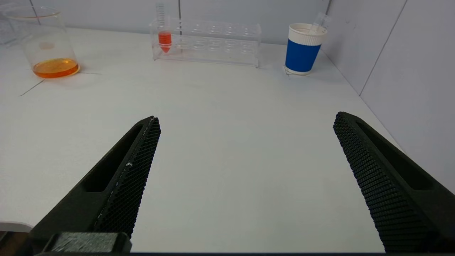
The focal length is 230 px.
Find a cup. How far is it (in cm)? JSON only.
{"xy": [305, 40], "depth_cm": 45.4}
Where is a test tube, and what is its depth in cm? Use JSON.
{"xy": [165, 35], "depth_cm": 49.8}
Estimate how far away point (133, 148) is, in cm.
9.8
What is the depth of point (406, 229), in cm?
7.1
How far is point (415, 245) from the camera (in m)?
0.068
